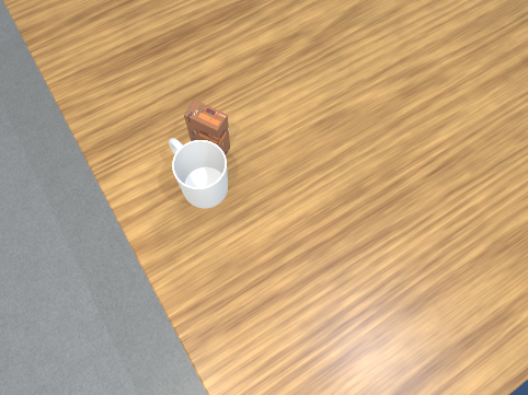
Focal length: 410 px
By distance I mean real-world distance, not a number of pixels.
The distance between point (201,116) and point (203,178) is 10.6 cm.
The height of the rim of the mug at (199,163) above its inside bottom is 7.7 cm.
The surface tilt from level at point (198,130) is 90 degrees.
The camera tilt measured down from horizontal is 69 degrees.
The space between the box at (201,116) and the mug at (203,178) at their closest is 1.1 cm.
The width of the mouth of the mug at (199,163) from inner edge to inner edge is 6.6 cm.
